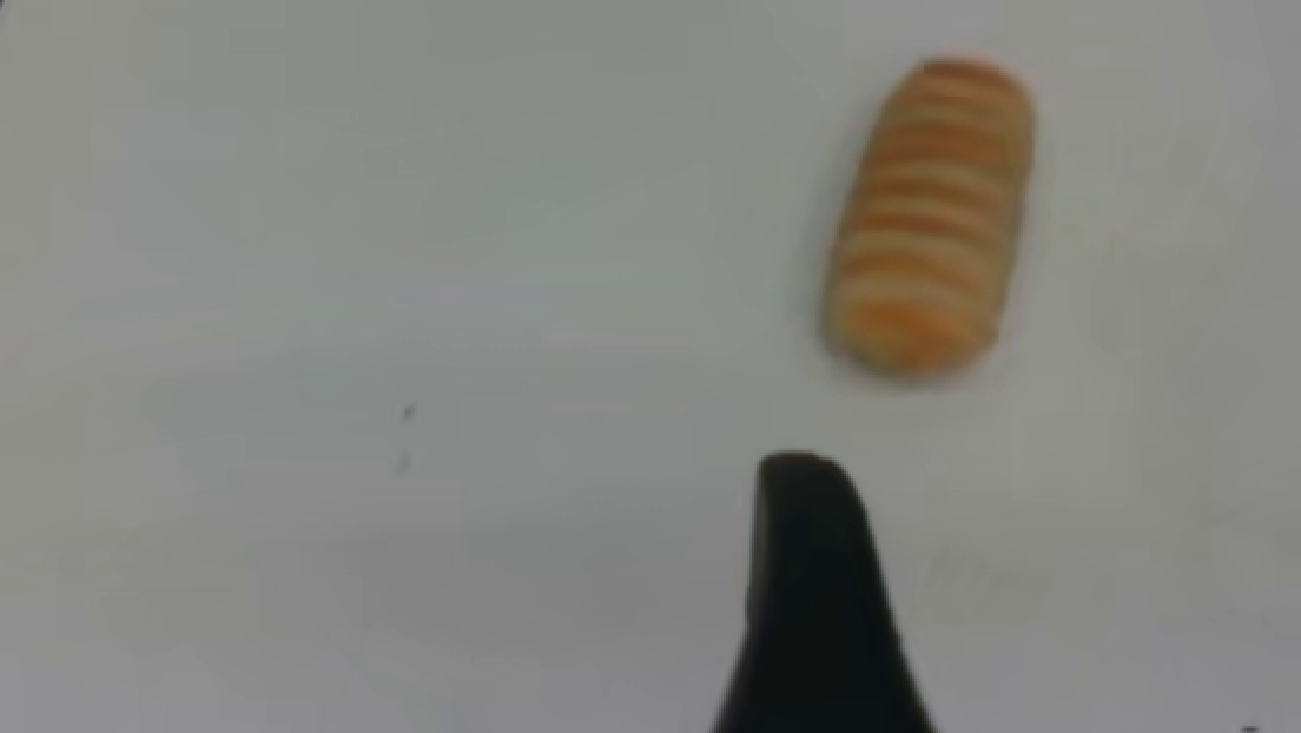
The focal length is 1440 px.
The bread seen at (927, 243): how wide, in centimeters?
6.3 cm

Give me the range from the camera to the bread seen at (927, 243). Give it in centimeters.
53.4 cm

